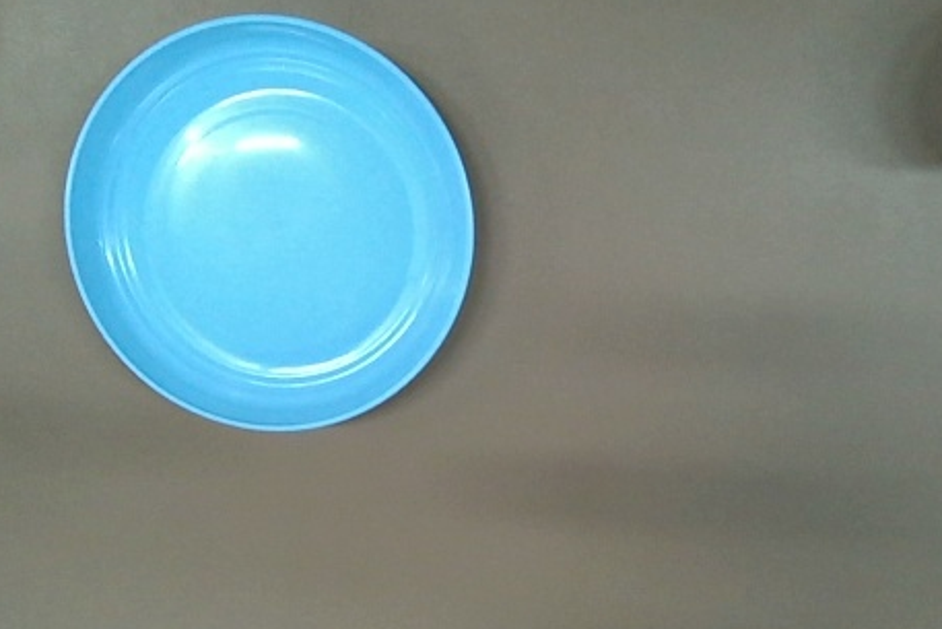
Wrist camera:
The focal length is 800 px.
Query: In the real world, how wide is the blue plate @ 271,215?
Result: about 0.198 meters
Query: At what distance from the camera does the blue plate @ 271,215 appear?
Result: about 0.401 meters
